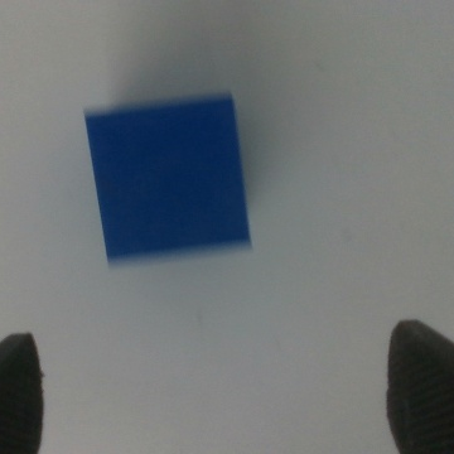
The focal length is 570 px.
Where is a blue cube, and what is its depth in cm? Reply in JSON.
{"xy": [165, 146], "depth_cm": 18.6}
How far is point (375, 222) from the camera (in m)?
0.243
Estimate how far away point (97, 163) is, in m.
0.186
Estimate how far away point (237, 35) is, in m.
0.233
